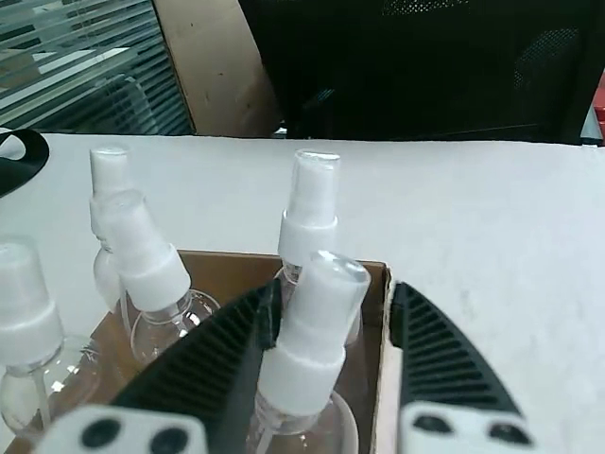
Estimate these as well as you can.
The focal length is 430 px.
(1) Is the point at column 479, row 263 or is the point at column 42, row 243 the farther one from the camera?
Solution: The point at column 42, row 243
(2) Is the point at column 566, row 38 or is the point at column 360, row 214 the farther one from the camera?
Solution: The point at column 566, row 38
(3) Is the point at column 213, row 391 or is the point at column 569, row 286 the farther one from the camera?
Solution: The point at column 569, row 286
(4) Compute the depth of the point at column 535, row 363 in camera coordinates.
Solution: Roughly 25.2 cm
